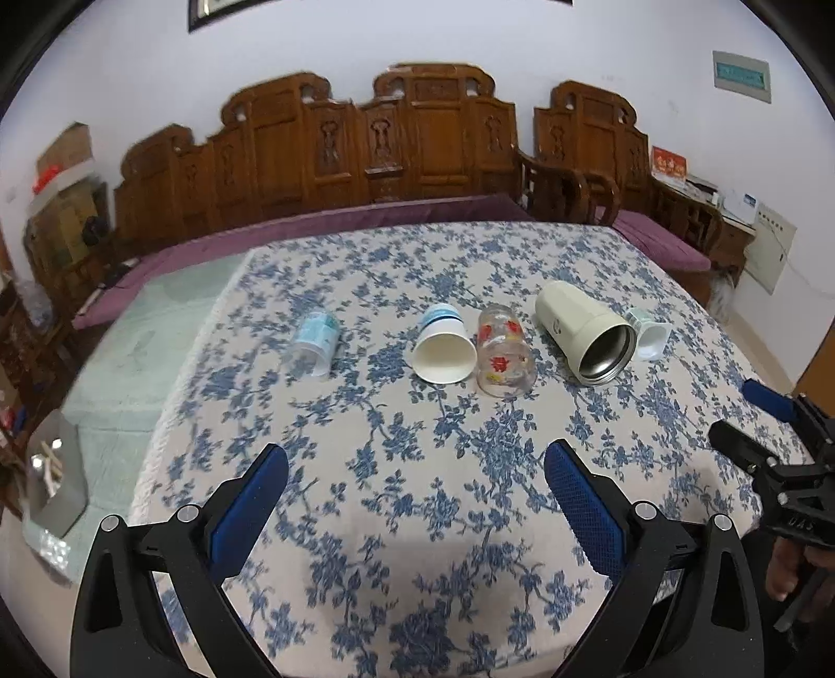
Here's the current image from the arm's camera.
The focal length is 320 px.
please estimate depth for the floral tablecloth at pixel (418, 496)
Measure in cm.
27.0 cm
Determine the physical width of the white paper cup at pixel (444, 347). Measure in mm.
67 mm
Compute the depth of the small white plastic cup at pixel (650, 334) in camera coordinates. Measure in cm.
36.0 cm
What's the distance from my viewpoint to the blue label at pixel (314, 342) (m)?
0.353 m
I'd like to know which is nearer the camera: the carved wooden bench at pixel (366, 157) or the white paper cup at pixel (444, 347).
The white paper cup
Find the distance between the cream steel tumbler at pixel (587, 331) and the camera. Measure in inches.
12.4 in
